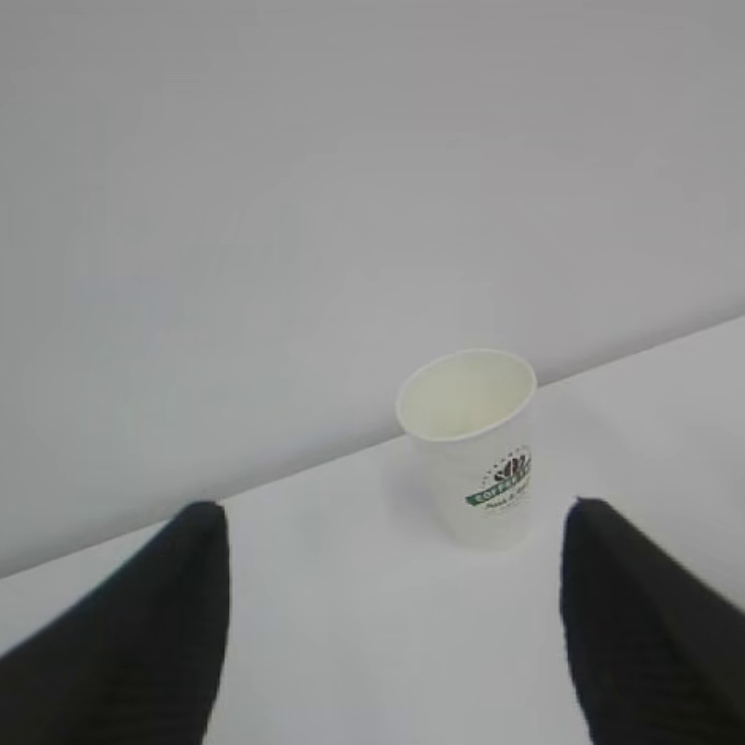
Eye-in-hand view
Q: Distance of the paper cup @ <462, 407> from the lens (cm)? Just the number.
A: 52.8
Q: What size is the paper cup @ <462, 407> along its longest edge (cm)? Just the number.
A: 12.8
